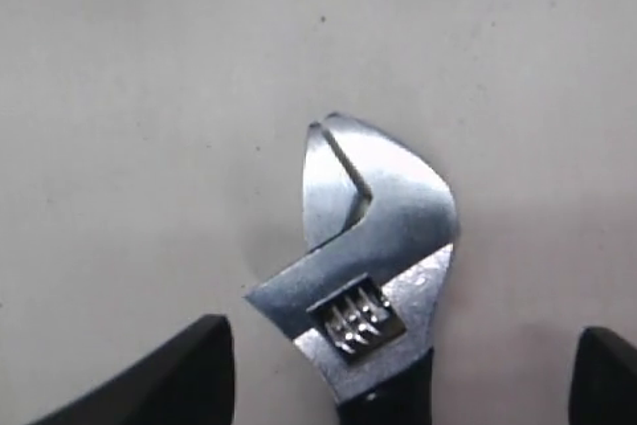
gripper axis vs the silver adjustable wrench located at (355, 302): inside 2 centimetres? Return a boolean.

true

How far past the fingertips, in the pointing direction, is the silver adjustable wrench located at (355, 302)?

1.0 inches forward.

